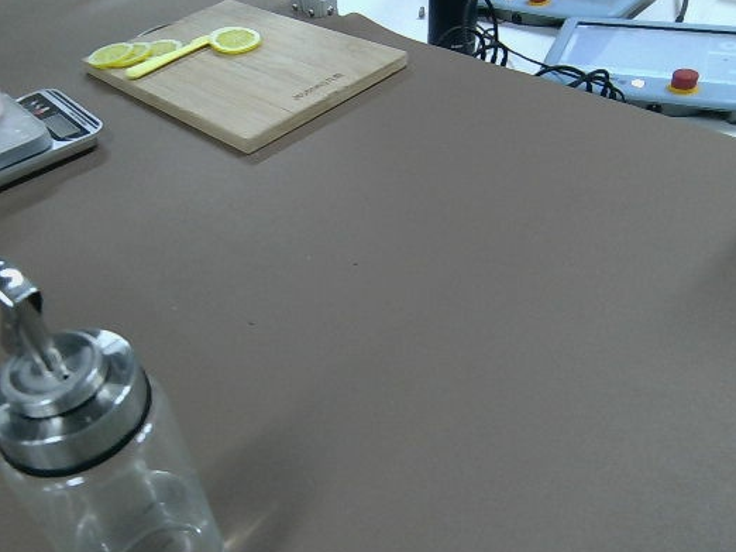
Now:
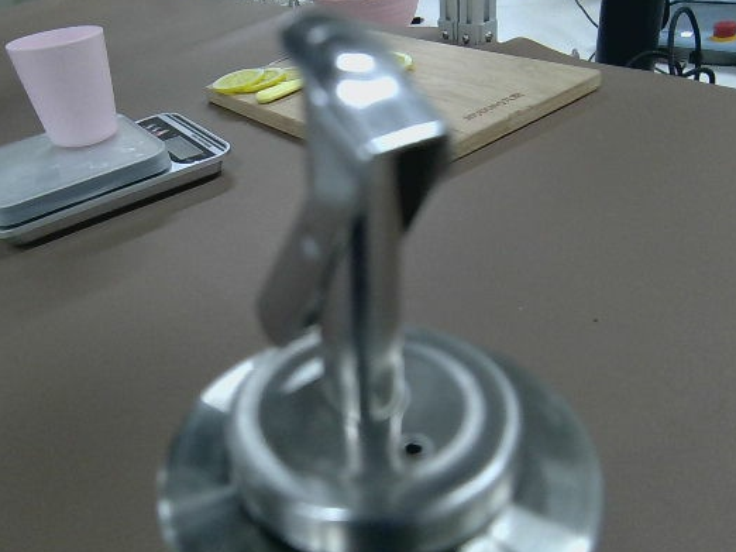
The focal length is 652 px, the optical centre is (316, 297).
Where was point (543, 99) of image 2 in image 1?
[357, 79]
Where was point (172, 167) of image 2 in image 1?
[53, 145]
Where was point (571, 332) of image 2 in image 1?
[338, 273]
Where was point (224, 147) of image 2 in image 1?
[98, 125]
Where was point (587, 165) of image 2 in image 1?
[381, 139]
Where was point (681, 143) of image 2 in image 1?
[453, 118]
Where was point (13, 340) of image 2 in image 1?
out of view
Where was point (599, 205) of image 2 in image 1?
[381, 173]
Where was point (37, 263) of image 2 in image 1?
out of view
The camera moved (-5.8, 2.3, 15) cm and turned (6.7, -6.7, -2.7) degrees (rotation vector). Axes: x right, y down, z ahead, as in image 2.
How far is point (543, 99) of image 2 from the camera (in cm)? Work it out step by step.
Same point in image 1: (357, 79)
Lens distortion: small
With the camera's turn undone = (357, 79) rotated by (-6.7, 6.7, 2.7) degrees = (440, 162)
Shift in x = 440 − 543 = -103 px
Pixels from centre = 440 − 316 = 124 px
Depth = (focal length × move right − pixels from centre × move ahead) ÷ shift = (652 × (-5.8) − 124 × 15) ÷ (-103) = (-3781.6 − 1860) ÷ (-103) = -5641.6 ÷ (-103) = 54.8 cm
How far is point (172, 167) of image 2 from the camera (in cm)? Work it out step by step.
Same point in image 1: (53, 145)
Lens distortion: small
With the camera's turn undone = (53, 145) rotated by (-6.7, 6.7, 2.7) degrees = (148, 218)
Shift in y = 218 − 167 = 51 px
Pixels from centre = 218 − 297 = -79 px
Depth = (focal length × move down − pixels from centre × move ahead) ÷ shift = (652 × 2.3 − (-79) × 15) ÷ 51 = (1499.6 − (-1185)) ÷ 51 = 2684.6 ÷ 51 = 52.6 cm
